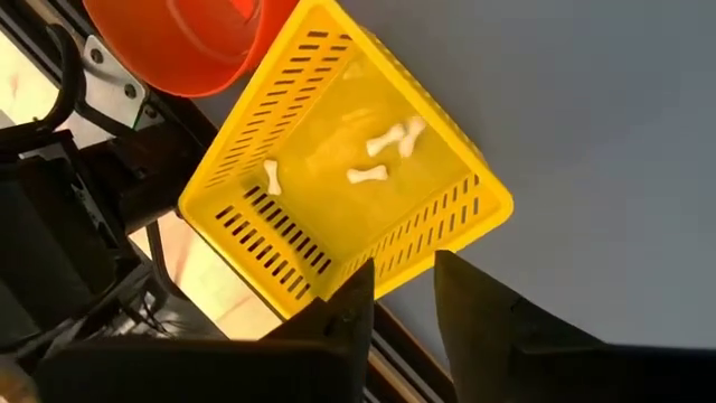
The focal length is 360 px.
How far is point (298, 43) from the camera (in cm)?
14.5
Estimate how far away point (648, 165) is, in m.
0.163
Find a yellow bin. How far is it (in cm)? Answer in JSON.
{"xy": [335, 178], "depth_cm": 22.6}
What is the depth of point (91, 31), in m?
0.233
